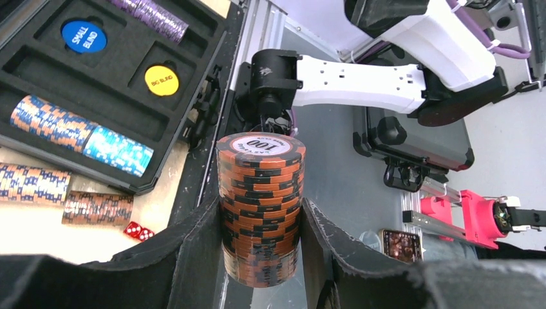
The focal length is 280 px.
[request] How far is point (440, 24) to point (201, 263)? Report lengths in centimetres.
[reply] 32.1 cm
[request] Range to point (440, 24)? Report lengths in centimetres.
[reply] 28.3 cm
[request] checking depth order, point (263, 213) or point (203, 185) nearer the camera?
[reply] Point (263, 213)
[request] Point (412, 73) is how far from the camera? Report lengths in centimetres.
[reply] 41.2 cm
